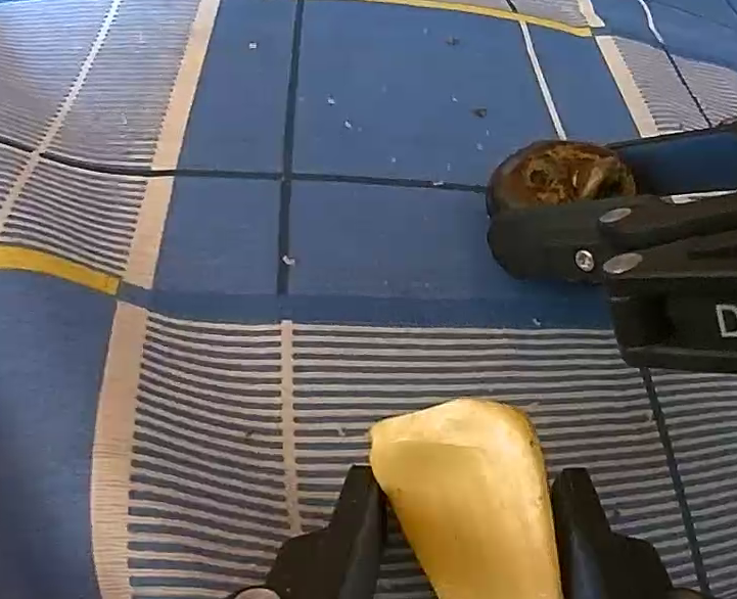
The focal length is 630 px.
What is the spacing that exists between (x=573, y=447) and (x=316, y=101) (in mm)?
135

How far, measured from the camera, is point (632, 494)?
13.5 cm

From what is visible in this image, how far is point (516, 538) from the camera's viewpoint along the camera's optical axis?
0.320ft

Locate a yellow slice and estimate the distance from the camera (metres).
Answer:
[471,528], 0.102 metres

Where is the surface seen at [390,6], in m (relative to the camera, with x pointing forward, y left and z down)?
(0.243, -0.006, -0.122)

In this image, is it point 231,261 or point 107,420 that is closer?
point 107,420

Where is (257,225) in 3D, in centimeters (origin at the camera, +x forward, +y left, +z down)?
(16.8, 3.0, -2.0)

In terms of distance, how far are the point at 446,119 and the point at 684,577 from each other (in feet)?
0.519

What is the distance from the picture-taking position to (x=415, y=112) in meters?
0.205

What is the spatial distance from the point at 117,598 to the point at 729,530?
13.9 cm

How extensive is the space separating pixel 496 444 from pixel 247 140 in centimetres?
12.7

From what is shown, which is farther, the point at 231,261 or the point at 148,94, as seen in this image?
the point at 148,94

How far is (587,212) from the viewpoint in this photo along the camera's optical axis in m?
0.134

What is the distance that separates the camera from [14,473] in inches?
4.28

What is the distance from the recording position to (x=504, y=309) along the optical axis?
0.163 m

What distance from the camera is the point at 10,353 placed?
0.395 feet

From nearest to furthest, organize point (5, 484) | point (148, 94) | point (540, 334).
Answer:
point (5, 484), point (540, 334), point (148, 94)

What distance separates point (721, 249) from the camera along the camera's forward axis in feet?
0.285
